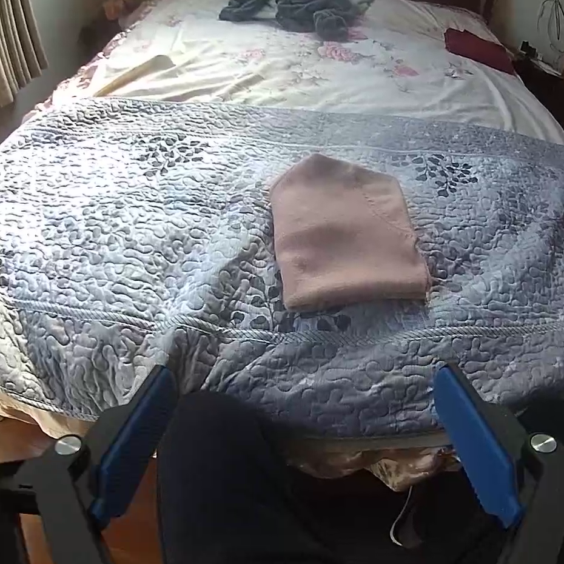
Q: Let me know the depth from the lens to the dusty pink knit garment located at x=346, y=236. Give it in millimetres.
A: about 565mm
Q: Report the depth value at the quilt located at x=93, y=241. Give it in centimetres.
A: about 55.7cm
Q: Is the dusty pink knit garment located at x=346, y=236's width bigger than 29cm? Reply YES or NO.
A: NO
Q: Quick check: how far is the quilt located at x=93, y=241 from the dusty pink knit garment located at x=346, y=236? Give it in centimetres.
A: about 42.2cm
